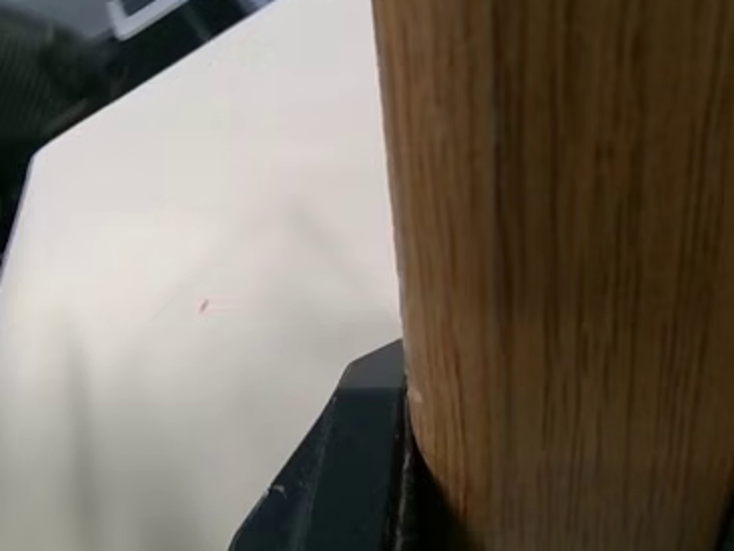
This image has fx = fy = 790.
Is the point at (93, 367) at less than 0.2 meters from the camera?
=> nope
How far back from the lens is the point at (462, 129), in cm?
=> 5.2 centimeters
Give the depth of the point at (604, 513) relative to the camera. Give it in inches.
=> 2.5 inches
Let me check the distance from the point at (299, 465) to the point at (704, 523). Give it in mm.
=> 35 millimeters
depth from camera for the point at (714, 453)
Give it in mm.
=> 60 millimeters
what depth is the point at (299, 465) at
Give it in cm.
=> 6.8 centimeters
